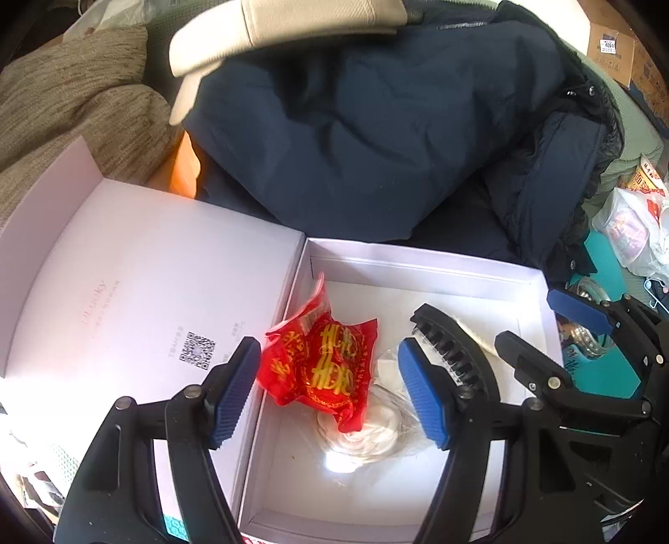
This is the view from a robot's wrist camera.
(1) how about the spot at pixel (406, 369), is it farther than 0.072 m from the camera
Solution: Yes.
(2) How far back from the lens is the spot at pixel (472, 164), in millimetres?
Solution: 134 mm.
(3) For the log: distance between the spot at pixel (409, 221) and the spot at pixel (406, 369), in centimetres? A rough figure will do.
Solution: 9 cm.
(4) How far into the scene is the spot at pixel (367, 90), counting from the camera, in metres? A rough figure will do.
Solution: 0.14 m.
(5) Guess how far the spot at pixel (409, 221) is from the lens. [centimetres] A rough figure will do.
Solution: 15 cm.
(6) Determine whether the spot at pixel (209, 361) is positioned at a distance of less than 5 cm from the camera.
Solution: No.
